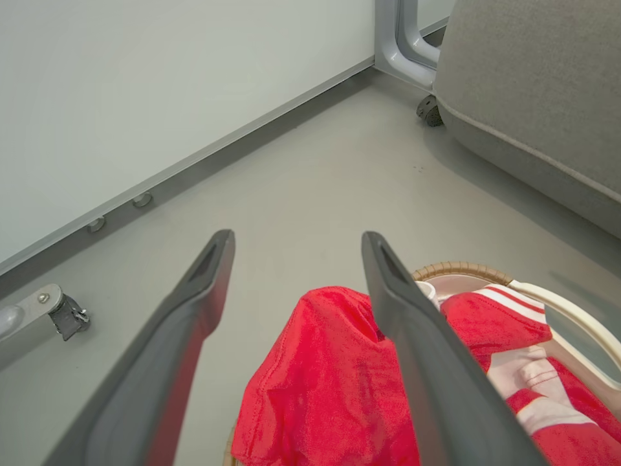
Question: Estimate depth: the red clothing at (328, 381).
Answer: roughly 25.2cm

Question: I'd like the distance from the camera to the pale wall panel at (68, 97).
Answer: roughly 39.9cm

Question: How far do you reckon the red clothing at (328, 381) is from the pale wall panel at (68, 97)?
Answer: roughly 48.4cm

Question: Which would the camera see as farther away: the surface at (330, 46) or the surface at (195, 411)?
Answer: the surface at (330, 46)

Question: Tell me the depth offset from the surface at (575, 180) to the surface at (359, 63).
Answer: roughly 27.3cm

